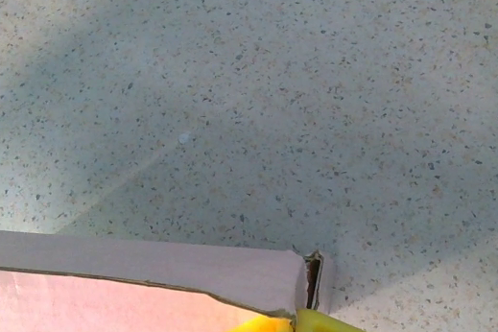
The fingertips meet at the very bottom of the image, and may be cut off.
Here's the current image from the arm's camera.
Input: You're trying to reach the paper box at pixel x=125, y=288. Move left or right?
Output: left
